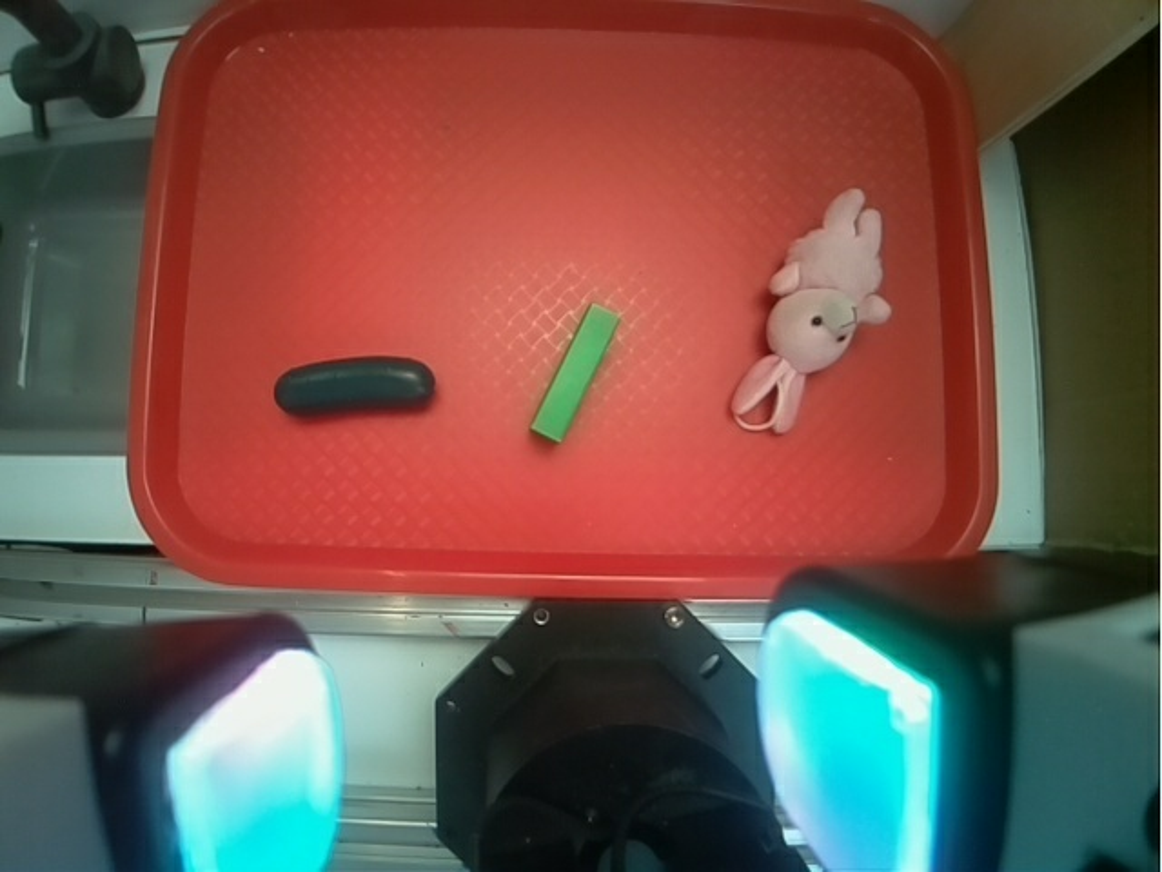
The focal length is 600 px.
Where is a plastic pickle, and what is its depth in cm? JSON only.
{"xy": [353, 387], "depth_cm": 25.8}
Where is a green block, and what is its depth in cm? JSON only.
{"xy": [574, 371], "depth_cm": 25.5}
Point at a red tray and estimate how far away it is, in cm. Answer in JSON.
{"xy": [543, 558], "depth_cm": 27.3}
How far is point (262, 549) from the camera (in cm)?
26.9
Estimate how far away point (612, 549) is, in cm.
27.6
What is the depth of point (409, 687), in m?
0.272
